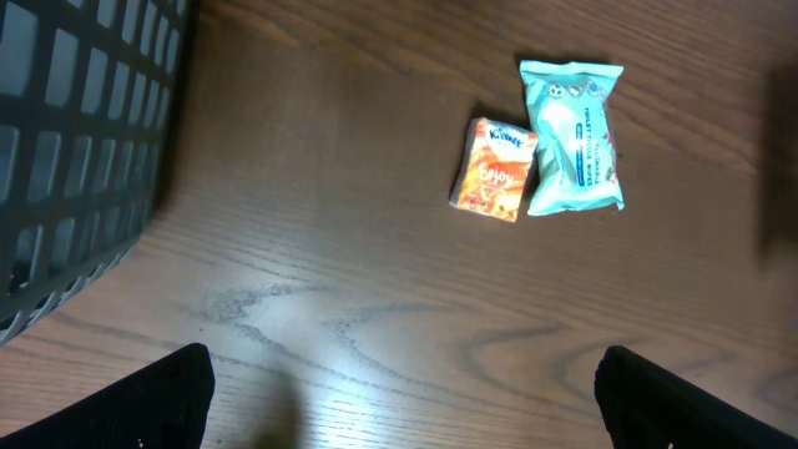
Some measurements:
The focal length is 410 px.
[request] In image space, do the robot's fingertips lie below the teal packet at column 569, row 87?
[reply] Yes.
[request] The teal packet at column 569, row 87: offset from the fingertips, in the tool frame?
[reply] 12.9 centimetres right, 3.1 centimetres up and 25.5 centimetres forward.
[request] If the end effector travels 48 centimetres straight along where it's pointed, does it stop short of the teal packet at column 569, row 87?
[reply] No.
